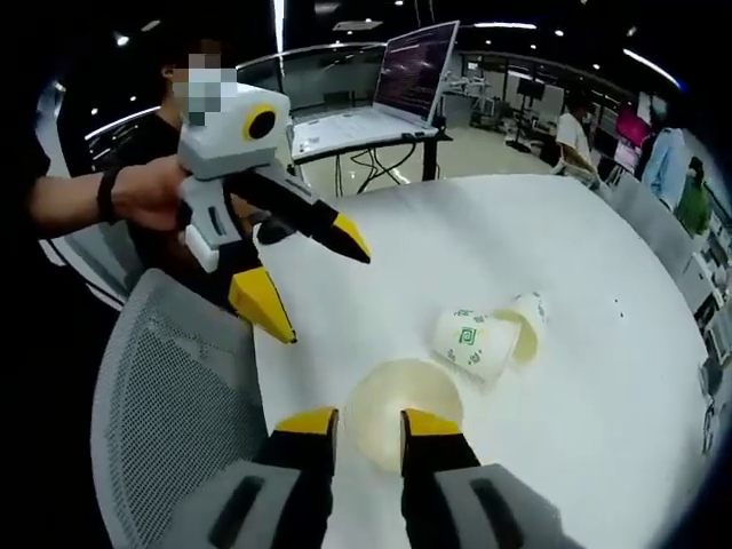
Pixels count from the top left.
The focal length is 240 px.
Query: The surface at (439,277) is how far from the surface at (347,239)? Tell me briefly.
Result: It's about 18.3cm.
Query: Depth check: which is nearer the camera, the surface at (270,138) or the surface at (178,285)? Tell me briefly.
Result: The surface at (270,138), I think.
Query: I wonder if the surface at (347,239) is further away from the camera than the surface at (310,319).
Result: No
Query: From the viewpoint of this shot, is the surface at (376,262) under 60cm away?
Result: Yes
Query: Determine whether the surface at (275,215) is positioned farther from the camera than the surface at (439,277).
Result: No
